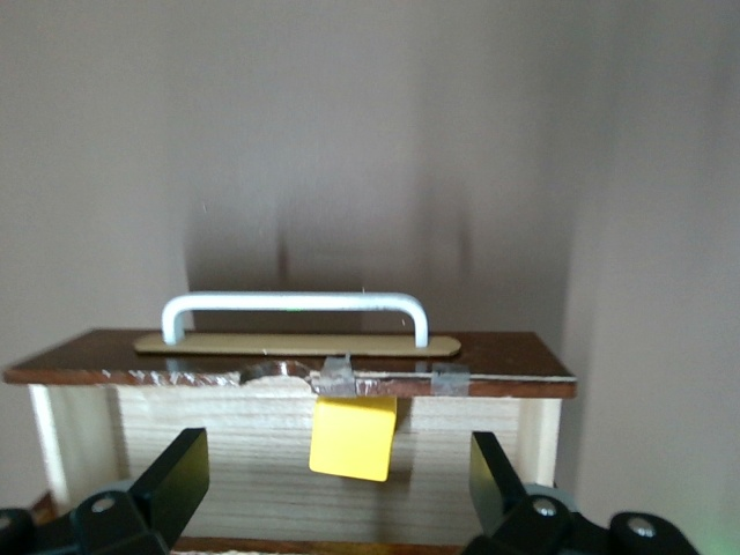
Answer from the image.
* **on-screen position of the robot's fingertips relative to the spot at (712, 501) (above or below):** above
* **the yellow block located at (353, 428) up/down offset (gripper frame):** down 1.7 in
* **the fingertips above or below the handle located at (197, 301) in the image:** below
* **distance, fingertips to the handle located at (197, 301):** 6.2 in
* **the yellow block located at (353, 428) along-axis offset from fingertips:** 4.1 in
